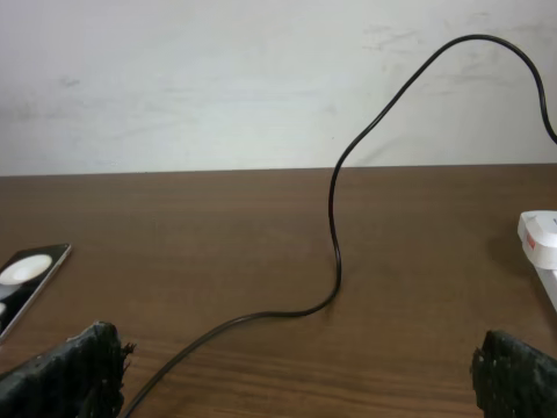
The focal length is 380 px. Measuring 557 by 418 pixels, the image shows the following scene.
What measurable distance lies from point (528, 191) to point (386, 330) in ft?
1.029

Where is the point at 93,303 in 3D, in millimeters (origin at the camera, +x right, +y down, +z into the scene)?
(-191, 98, 401)

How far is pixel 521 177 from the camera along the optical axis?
505 millimetres

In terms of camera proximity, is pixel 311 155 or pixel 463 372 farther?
pixel 311 155

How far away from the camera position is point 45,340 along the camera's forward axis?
14.26 inches

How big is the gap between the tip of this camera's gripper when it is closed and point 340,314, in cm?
25.3

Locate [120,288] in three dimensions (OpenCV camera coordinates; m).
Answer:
(-0.170, 0.086, 0.416)

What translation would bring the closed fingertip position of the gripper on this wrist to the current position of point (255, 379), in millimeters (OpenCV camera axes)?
(-23, 96, 195)

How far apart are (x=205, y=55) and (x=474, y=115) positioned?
0.414 metres

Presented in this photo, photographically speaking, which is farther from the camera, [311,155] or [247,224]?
[311,155]

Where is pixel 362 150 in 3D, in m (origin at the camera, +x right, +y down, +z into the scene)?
(0.136, -0.094, 0.598)

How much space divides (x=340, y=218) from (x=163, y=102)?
37.2 centimetres

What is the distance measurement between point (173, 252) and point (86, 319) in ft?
0.389

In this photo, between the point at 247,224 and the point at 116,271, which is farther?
the point at 247,224

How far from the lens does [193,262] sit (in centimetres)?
43.8

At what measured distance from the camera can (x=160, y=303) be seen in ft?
1.261

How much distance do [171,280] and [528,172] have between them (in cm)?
50.3

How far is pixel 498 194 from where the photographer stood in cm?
47.4

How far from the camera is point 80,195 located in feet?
2.194

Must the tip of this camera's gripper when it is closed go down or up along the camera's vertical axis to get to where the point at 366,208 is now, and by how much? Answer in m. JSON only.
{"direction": "up", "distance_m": 0.035}

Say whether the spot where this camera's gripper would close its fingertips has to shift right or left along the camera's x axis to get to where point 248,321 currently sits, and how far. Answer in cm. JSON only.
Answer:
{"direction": "left", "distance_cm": 3.2}

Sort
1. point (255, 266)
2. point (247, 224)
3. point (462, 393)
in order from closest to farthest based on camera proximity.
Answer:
point (462, 393) < point (255, 266) < point (247, 224)

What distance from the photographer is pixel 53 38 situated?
63.9 centimetres

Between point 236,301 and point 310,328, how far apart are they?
0.273 feet

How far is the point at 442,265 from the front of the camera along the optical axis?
37.1 centimetres

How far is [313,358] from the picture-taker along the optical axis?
298 mm

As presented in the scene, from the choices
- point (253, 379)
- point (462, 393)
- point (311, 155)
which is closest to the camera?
point (462, 393)
